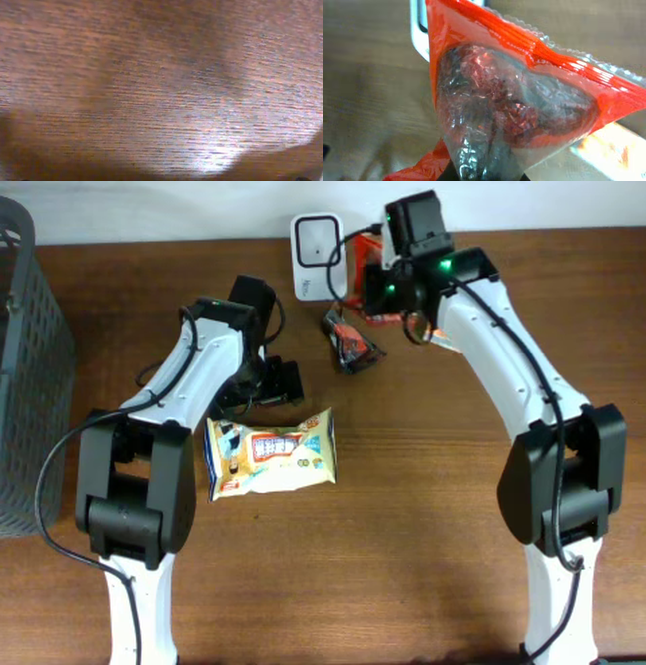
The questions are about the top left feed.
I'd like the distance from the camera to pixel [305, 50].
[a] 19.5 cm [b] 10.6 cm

b

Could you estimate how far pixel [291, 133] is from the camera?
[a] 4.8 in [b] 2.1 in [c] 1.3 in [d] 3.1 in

a

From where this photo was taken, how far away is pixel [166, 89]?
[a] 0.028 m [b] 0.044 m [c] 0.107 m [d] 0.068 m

c

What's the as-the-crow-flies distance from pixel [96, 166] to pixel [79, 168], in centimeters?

0.8 cm

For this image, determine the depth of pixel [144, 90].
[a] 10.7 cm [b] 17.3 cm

a

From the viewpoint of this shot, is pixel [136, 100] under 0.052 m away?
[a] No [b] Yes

a

